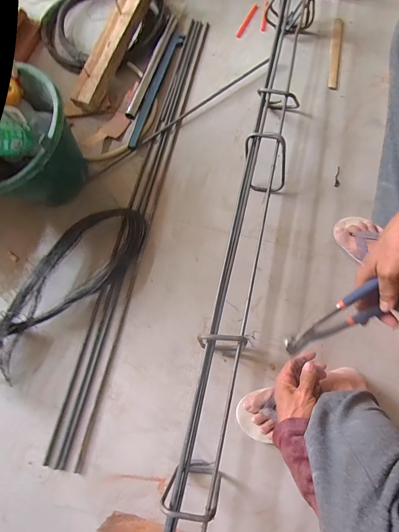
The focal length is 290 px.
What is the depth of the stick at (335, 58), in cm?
77.9
